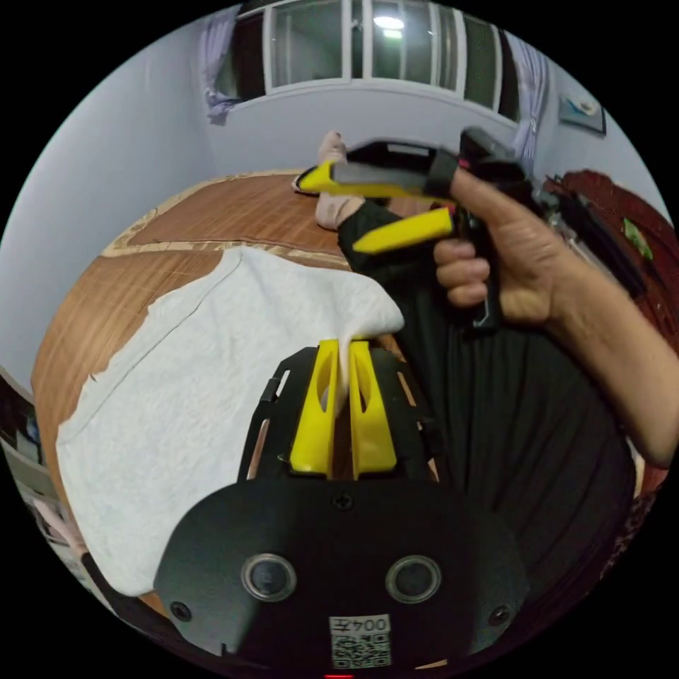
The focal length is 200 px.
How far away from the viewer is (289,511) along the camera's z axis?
4.3cm

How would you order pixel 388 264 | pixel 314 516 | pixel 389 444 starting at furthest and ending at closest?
pixel 388 264 > pixel 389 444 > pixel 314 516

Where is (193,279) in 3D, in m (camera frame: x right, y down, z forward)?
(-0.310, -0.140, 0.329)

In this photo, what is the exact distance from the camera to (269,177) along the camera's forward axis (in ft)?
2.40

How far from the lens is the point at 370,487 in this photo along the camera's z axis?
49mm

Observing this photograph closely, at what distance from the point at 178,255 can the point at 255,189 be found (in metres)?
0.47

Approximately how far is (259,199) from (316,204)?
0.762 ft

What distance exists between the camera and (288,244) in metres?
0.38

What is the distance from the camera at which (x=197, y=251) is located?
1.253 feet

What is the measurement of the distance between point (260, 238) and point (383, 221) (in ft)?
0.94

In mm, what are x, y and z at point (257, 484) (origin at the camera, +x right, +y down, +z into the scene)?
(-26, 42, 49)

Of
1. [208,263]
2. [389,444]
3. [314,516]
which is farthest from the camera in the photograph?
[208,263]

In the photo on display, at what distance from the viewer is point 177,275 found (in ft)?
1.11

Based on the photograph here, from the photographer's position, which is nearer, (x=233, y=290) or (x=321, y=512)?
(x=321, y=512)

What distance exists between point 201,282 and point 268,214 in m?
0.31

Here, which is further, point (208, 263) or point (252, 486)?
point (208, 263)

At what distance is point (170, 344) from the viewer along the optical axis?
0.776 ft

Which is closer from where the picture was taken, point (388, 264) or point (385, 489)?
point (385, 489)

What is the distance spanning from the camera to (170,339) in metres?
0.24

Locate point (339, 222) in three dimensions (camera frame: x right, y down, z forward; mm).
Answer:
(-7, -250, 357)

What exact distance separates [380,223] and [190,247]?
484 millimetres

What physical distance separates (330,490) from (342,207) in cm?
44.4

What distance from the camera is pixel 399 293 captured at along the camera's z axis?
0.23m
